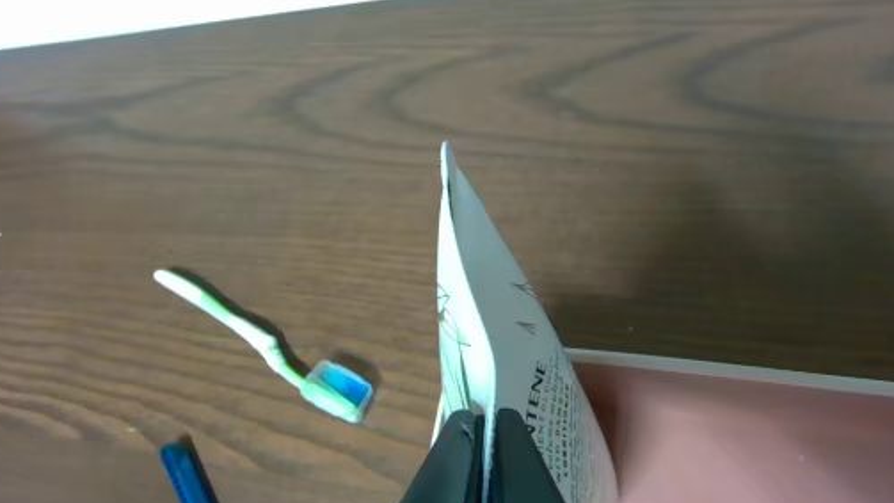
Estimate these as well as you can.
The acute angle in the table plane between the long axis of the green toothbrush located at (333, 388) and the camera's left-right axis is 30°.
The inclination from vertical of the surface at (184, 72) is 90°.
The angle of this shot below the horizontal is 59°.
